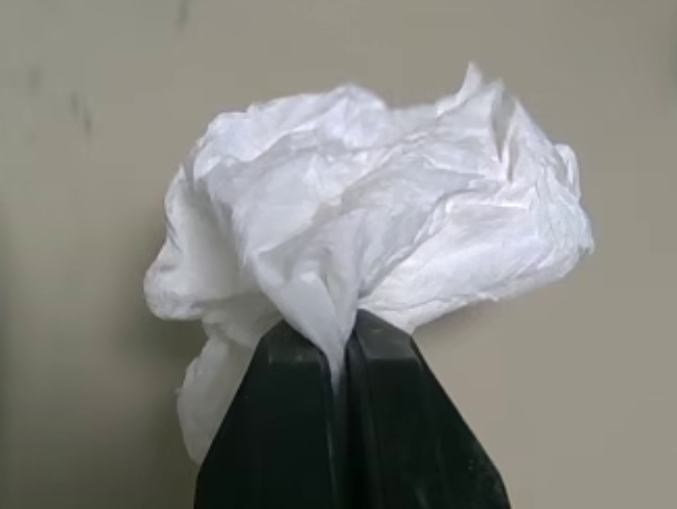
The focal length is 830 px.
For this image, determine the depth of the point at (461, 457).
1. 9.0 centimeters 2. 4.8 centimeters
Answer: 1
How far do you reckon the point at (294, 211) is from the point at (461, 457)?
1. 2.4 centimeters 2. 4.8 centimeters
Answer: 2
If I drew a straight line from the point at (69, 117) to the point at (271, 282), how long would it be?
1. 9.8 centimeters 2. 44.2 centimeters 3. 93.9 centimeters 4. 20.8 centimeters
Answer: 1
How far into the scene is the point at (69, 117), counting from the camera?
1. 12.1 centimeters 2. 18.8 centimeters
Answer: 2
